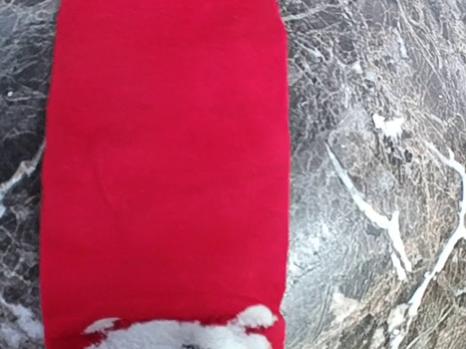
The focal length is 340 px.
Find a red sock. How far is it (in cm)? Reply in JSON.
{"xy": [166, 237], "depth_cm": 10.6}
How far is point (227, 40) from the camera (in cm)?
11.4
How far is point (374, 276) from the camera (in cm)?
12.7
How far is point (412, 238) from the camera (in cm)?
13.3
